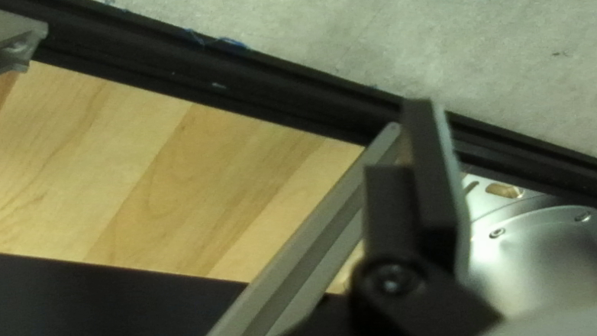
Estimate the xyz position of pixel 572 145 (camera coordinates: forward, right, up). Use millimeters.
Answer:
(446, 153, 13)

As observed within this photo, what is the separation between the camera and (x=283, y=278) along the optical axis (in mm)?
277

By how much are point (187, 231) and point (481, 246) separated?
17.6 centimetres

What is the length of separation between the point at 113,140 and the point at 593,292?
0.900 feet

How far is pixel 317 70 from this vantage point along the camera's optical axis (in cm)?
35.1

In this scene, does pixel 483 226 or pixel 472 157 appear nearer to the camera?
pixel 472 157

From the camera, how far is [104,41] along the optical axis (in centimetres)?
29.1

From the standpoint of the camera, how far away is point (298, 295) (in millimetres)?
275

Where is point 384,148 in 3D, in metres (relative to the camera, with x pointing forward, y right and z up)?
(0.351, 0.037, 0.009)

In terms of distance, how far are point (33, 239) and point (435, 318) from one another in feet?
1.11

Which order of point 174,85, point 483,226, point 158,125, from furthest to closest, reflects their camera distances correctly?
1. point 483,226
2. point 158,125
3. point 174,85

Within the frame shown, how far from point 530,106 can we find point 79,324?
0.33 m

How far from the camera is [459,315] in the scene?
0.10 m

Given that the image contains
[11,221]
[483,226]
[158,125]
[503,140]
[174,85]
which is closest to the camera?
[174,85]

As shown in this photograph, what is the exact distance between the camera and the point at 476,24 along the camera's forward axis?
1.157ft

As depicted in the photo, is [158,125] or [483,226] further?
[483,226]

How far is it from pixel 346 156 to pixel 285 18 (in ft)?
0.35

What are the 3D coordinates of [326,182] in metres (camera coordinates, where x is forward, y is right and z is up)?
(0.428, 0.015, -0.007)

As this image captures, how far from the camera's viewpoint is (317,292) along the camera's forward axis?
0.28 meters

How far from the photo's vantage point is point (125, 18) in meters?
0.30

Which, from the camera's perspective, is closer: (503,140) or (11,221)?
(11,221)

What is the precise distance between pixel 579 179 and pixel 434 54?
14.5 centimetres

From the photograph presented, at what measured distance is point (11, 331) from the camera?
0.55m
